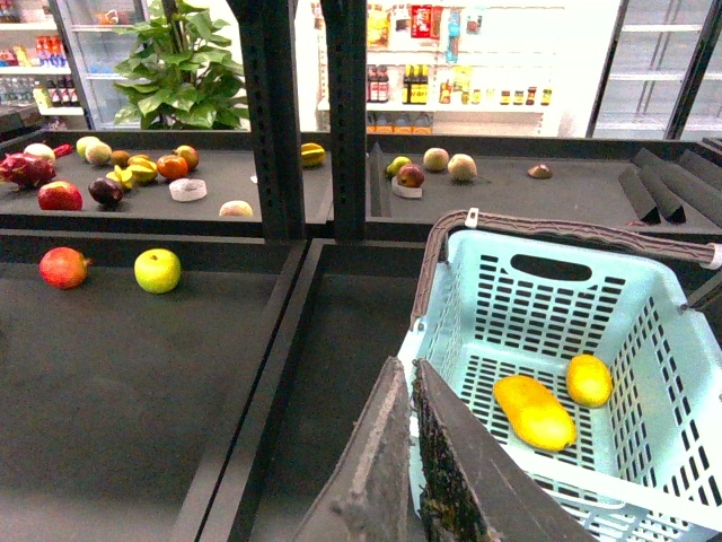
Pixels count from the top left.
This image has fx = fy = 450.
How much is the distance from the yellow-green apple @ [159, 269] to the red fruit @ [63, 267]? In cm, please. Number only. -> 19.3
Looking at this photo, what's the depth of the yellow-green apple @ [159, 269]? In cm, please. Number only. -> 83.9
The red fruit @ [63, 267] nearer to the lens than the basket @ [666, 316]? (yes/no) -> no
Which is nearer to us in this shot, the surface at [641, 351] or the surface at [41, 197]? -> surface at [641, 351]
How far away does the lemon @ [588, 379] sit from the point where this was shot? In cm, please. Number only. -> 60.5
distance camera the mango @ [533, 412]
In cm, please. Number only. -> 54.0
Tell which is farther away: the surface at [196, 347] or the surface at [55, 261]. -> surface at [55, 261]
